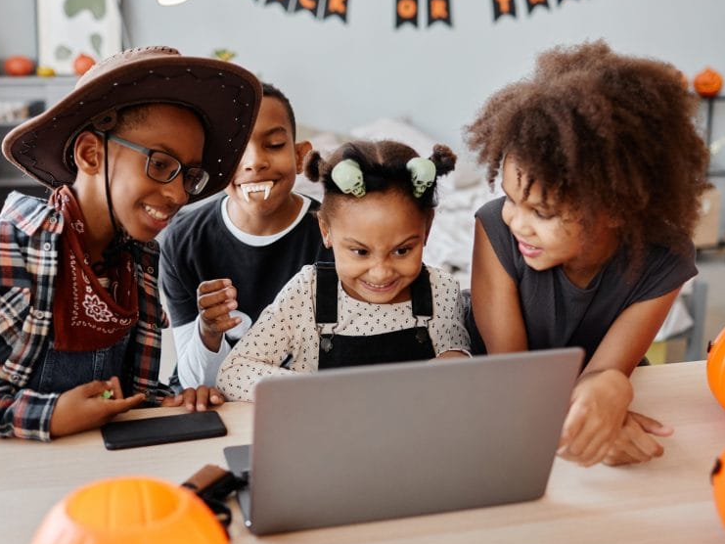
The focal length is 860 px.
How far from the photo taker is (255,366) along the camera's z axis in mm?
1367

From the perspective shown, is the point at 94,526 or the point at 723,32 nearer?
the point at 94,526

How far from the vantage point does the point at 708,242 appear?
5.26 metres

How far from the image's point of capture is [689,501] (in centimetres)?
97

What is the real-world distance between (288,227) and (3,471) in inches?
37.0

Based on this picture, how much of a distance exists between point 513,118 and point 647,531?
602 millimetres

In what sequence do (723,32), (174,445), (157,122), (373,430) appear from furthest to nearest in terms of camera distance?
(723,32), (157,122), (174,445), (373,430)

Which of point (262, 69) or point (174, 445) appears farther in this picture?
point (262, 69)

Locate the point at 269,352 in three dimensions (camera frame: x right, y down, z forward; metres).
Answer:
(-0.15, 0.13, 1.43)

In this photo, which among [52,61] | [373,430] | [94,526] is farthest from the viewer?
[52,61]

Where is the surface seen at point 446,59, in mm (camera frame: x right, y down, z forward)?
(492, -1247, 5094)

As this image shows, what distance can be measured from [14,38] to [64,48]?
0.28 metres

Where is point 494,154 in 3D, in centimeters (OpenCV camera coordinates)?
(20, -17, 129)

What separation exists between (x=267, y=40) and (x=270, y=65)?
0.13m

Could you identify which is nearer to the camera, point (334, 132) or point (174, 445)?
point (174, 445)

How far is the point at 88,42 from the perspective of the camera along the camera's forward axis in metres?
4.48

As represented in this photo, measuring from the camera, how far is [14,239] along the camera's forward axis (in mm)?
1211

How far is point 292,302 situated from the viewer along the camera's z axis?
1484 millimetres

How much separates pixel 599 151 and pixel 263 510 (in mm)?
677

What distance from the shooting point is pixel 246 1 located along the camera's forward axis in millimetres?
4727

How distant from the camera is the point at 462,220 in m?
3.96

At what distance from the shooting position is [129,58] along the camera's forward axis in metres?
1.23

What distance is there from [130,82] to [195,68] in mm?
98
